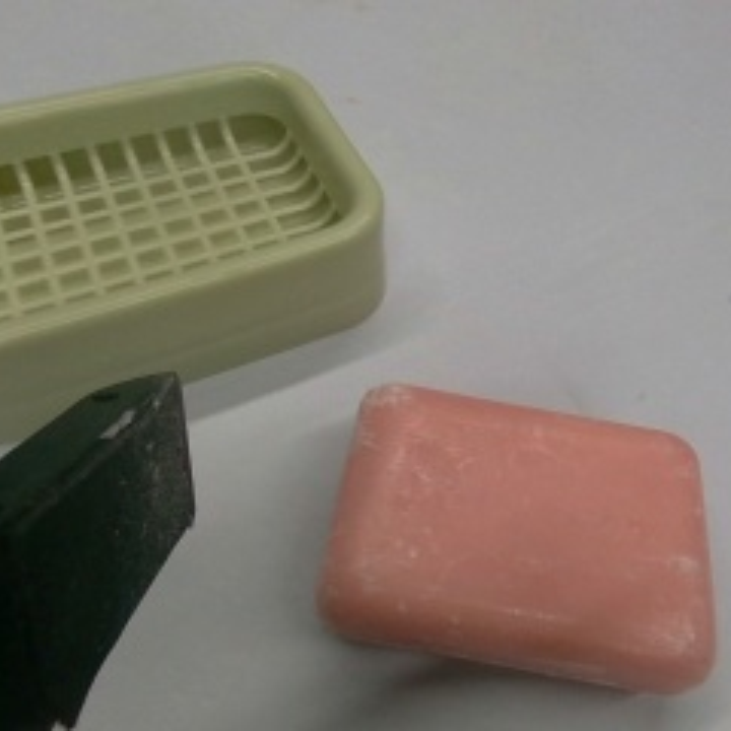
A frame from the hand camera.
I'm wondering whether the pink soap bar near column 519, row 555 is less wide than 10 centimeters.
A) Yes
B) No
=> A
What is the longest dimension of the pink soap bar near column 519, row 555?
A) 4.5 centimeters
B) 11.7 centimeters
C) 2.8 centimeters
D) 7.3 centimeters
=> D
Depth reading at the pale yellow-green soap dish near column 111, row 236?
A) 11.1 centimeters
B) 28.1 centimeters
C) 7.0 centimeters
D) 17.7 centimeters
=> D
